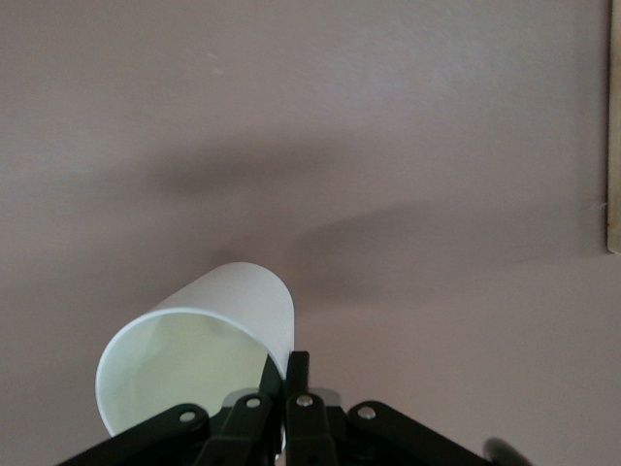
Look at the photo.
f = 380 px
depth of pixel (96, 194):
25.9 cm
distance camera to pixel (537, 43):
22.6 cm
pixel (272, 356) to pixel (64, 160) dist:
21.5 cm
